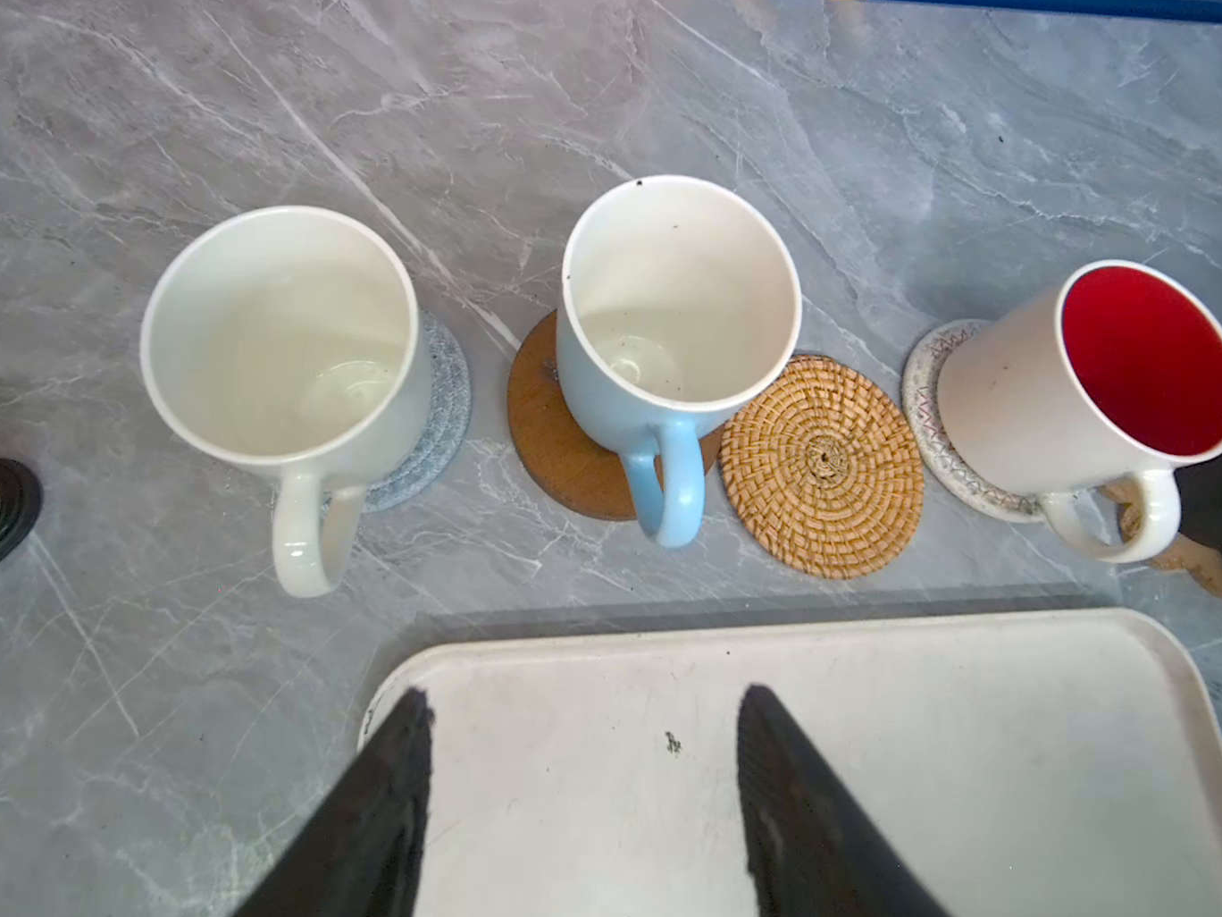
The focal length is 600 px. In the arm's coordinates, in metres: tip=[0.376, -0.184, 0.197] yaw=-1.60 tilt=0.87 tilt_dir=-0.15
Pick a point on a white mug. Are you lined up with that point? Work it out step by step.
White mug: at (1065, 374)
Where the gripper would land if lowered vertically: (525, 677)
Error right in the picture ≈ 0.214 m
Error up in the picture ≈ 0.105 m
Picture right, in the arm's axes = (cos(yaw), sin(yaw)) = (cos(-1.60), sin(-1.60)) = (-0.029, -1.000)
Picture up, in the arm's axes = (-sin(yaw), cos(yaw)) = (1.000, -0.029)
Move = error right * picture right + error up * picture up = 0.214 * (-0.029, -1.000) + 0.105 * (1.000, -0.029) = (0.099, -0.217) m
Target = tip + move = (0.376, -0.184) + (0.099, -0.217) = (0.475, -0.401) m
Distance to move = sqrt(0.099^2 + (-0.217)^2) = 0.239 m
Lined up (within 0.02 m)? 0.239 >= 0.02, so no
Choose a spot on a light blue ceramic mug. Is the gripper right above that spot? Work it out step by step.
Light blue ceramic mug: at (701, 247)
Where the gripper would land if lowered vertically: (525, 677)
Error right in the picture ≈ 0.062 m
Error up in the picture ≈ 0.149 m
Picture right, in the arm's axes = (cos(yaw), sin(yaw)) = (cos(-1.60), sin(-1.60)) = (-0.029, -1.000)
Picture up, in the arm's axes = (-sin(yaw), cos(yaw)) = (1.000, -0.029)
Move = error right * picture right + error up * picture up = 0.062 * (-0.029, -1.000) + 0.149 * (1.000, -0.029) = (0.147, -0.066) m
Target = tip + move = (0.376, -0.184) + (0.147, -0.066) = (0.523, -0.250) m
Distance to move = sqrt(0.147^2 + (-0.066)^2) = 0.161 m
Lined up (within 0.02 m)? 0.161 >= 0.02, so no
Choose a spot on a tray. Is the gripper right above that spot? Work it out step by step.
Tray: at (1023, 742)
Where the gripper would land if lowered vertically: (525, 677)
Error right in the picture ≈ 0.227 m
Error up in the picture ≈ -0.029 m
Picture right, in the arm's axes = (cos(yaw), sin(yaw)) = (cos(-1.60), sin(-1.60)) = (-0.029, -1.000)
Picture up, in the arm's axes = (-sin(yaw), cos(yaw)) = (1.000, -0.029)
Move = error right * picture right + error up * picture up = 0.227 * (-0.029, -1.000) + (-0.029) * (1.000, -0.029) = (-0.036, -0.226) m
Target = tip + move = (0.376, -0.184) + (-0.036, -0.226) = (0.340, -0.410) m
Distance to move = sqrt((-0.036)^2 + (-0.226)^2) = 0.229 m
Lined up (within 0.02 m)? 0.229 >= 0.02, so no
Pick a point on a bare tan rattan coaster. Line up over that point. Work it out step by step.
Bare tan rattan coaster: at (820, 451)
Where the gripper would land if lowered vertically: (525, 677)
Error right in the picture ≈ 0.147 m
Error up in the picture ≈ 0.095 m
Picture right, in the arm's axes = (cos(yaw), sin(yaw)) = (cos(-1.60), sin(-1.60)) = (-0.029, -1.000)
Picture up, in the arm's axes = (-sin(yaw), cos(yaw)) = (1.000, -0.029)
Move = error right * picture right + error up * picture up = 0.147 * (-0.029, -1.000) + 0.095 * (1.000, -0.029) = (0.091, -0.150) m
Target = tip + move = (0.376, -0.184) + (0.091, -0.150) = (0.467, -0.334) m
Distance to move = sqrt(0.091^2 + (-0.150)^2) = 0.175 m
Lined up to begin with (within 0.02 m)? 0.175 >= 0.02, so no
